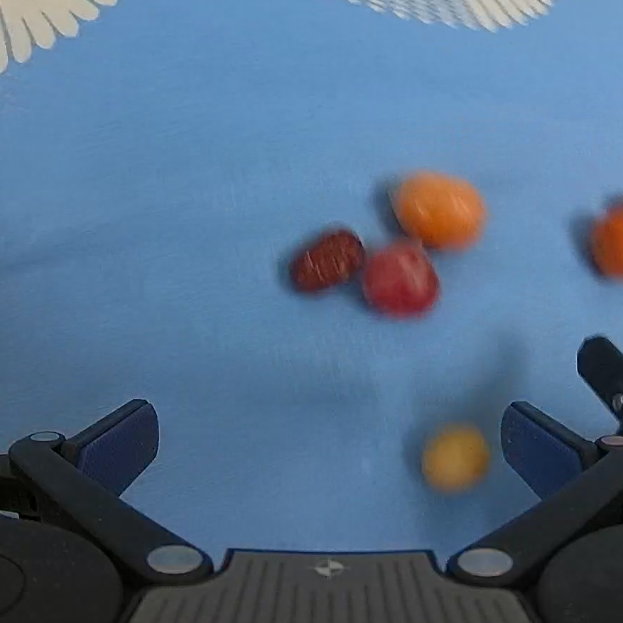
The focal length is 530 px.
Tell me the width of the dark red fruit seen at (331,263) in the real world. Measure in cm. I'd estimate 2.0 cm.
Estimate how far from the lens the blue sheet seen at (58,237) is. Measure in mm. Around 204 mm.
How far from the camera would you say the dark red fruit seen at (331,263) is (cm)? It's roughly 21.2 cm from the lens.
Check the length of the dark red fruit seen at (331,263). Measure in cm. Maybe 3.3 cm.
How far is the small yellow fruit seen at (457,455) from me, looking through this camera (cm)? Close to 19.2 cm.
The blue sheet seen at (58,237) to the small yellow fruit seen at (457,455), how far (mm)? They're about 186 mm apart.
